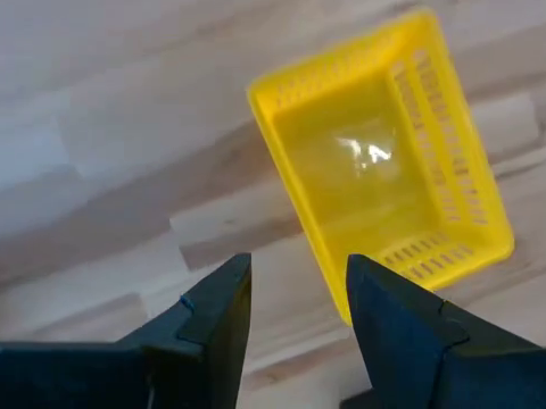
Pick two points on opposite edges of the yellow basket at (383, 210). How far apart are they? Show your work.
Actual span: about 15.8 cm
Edges: (336, 48), (439, 288)
Span in the image = sqrt((439 - 336)^2 + (288 - 48)^2) = 261 px
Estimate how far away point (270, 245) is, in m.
0.269
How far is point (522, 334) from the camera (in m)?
0.294
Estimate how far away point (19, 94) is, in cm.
24.5
